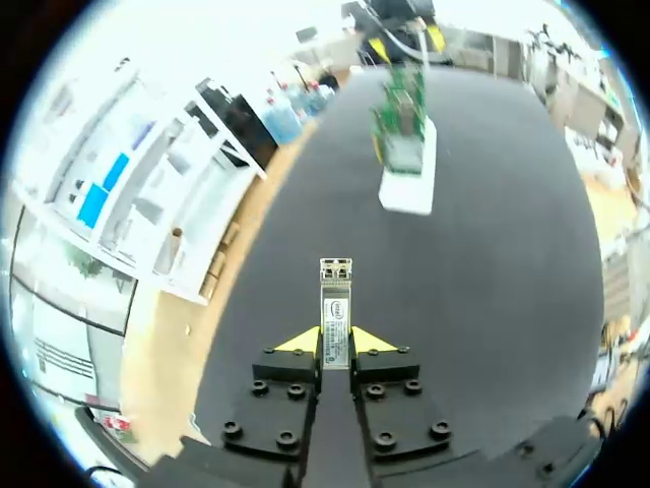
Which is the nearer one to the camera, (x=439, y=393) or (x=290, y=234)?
(x=439, y=393)

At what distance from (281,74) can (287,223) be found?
2.188 m

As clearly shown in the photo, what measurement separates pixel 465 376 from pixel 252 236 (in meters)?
1.485

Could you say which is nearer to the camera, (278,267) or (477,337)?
(477,337)

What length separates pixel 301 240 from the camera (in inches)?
13.99

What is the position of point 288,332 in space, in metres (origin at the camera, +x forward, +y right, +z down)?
(0.291, -0.067, 0.123)

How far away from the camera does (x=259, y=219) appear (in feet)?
4.931

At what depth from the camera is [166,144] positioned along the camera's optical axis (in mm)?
1068

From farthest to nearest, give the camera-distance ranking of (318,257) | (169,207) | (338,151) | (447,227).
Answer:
(169,207) > (338,151) > (318,257) > (447,227)

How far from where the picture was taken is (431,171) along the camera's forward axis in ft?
1.080

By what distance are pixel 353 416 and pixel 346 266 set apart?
0.766 ft

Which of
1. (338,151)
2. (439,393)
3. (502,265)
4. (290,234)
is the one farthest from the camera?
(338,151)

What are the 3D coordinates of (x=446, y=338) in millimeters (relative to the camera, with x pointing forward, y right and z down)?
(223, 138, 111)

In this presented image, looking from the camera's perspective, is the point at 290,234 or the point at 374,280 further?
the point at 290,234

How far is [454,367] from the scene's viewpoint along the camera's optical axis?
0.202 m

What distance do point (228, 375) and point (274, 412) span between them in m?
0.329

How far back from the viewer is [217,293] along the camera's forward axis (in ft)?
4.381

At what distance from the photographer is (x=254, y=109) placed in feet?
4.847

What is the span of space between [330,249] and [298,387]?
27.1 cm

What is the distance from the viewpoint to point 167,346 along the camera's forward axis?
1.282 metres

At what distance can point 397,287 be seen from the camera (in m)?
0.273

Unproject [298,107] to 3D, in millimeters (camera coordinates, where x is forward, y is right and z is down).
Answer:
(1713, -355, -1359)

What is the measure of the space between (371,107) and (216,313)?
57.33 inches
